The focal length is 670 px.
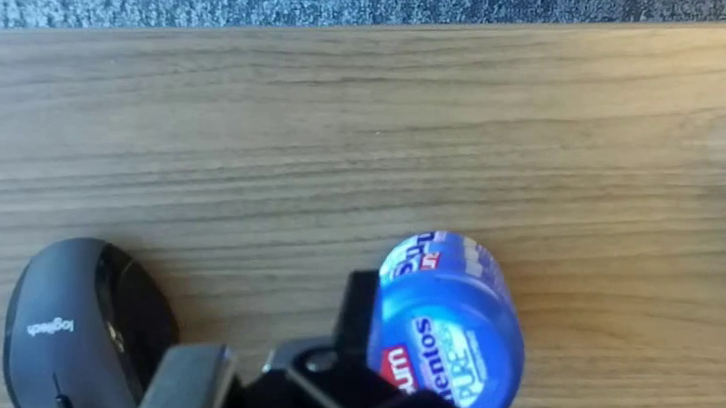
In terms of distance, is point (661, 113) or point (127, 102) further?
point (127, 102)

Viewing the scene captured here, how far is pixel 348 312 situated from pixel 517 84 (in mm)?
179

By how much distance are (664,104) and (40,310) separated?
0.275 metres

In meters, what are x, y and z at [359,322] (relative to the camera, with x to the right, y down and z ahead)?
(-0.001, 0.023, 0.130)

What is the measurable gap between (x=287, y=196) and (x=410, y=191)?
0.181 feet

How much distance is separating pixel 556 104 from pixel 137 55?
0.184 metres

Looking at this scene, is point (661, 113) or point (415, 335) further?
point (661, 113)

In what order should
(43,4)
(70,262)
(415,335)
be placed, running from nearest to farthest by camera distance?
(415,335) < (70,262) < (43,4)

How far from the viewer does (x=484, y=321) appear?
19.6 centimetres

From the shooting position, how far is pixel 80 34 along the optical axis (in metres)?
0.310

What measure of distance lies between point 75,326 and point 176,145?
0.086 metres

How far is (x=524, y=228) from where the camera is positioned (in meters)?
0.290

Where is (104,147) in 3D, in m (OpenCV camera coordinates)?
(-0.113, -0.025, 0.314)

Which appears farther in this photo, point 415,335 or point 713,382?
point 713,382

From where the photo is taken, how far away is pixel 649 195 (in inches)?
11.02

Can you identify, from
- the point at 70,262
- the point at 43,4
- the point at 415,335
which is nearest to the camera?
the point at 415,335

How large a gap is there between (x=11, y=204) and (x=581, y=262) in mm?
259

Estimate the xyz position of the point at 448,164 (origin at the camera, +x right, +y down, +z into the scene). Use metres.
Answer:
(0.038, -0.017, 0.292)

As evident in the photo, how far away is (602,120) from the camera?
0.279m

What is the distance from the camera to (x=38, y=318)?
290mm

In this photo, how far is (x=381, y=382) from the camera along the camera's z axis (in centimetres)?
10.9

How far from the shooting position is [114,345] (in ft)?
0.952

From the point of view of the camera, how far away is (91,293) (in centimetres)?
29.2
